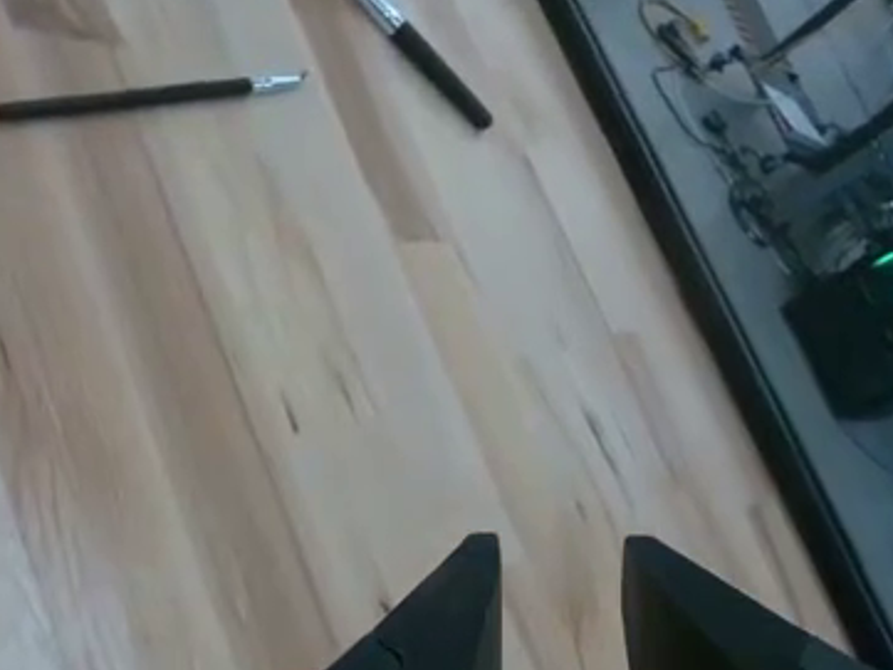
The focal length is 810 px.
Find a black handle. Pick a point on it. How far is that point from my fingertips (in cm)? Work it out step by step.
Where the fingertips would meet: at (564, 564), depth ≈ 10.9 cm
Black handle: at (409, 38), depth ≈ 42.3 cm
Forward = object depth - fingertip depth = 42.3 - 10.9 = 31.4 cm
Right of the fingertips ≈ -5.1 cm
Down from the fingertips ≈ -22.3 cm
Total distance = √(forward² + right² + down²) = √(31.4² + (-5.1)² + (-22.3)²) = 38.8 cm
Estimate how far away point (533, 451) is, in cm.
36.3
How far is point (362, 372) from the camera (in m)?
0.316
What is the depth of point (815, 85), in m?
3.526
